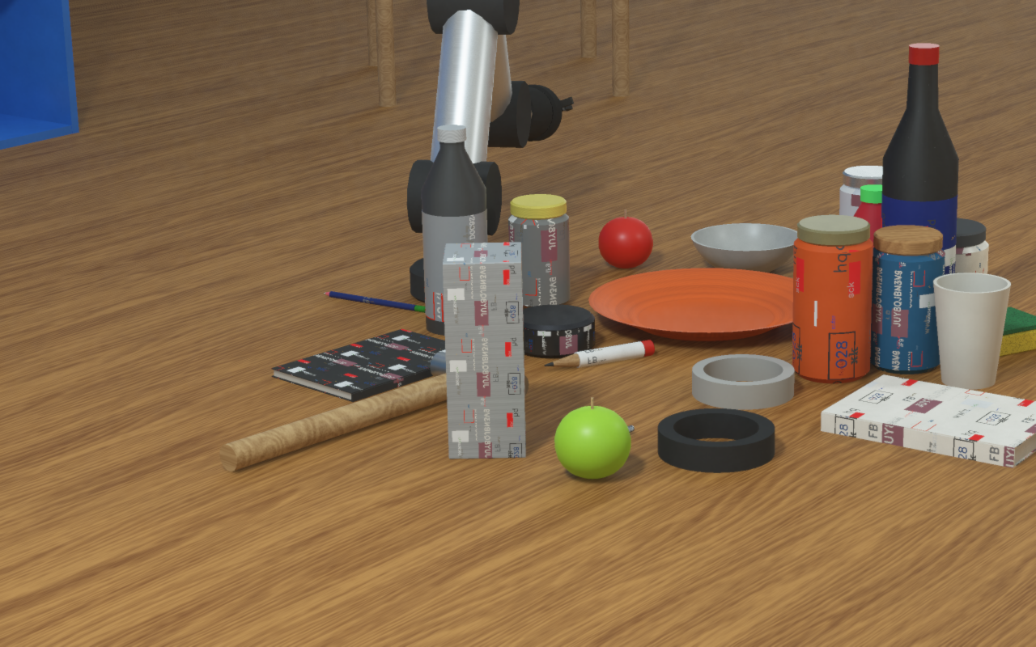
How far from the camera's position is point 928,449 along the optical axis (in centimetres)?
195.2

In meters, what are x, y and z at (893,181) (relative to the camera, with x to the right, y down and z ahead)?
(0.378, -0.143, 2.226)

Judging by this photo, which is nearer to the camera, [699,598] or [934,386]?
[699,598]

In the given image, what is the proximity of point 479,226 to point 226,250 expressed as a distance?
0.50 meters

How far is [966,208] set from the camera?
2810 millimetres

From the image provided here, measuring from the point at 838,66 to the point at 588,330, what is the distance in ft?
5.55

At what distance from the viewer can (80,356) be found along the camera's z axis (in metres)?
2.28

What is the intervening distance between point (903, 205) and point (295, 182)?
107.4cm

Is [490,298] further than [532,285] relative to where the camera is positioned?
No

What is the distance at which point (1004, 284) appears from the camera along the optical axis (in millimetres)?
2118

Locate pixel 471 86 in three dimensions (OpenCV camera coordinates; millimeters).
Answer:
(-51, -262, 2440)

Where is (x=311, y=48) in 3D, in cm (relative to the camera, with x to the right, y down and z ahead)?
(-38.5, -51.3, 411.7)

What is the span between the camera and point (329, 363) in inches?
87.03

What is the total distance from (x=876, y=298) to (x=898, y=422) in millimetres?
216

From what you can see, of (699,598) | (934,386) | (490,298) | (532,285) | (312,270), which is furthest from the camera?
(312,270)

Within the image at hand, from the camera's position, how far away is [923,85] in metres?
2.21

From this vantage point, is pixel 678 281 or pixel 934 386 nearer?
pixel 934 386

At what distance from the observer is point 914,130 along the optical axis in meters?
2.21

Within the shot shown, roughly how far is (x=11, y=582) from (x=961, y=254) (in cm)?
107.0

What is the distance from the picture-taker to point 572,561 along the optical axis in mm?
1732

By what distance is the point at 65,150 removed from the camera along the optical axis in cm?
328.1

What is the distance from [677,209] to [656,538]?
3.651 feet

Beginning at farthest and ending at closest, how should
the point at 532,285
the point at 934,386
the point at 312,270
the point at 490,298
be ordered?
the point at 312,270 → the point at 532,285 → the point at 934,386 → the point at 490,298
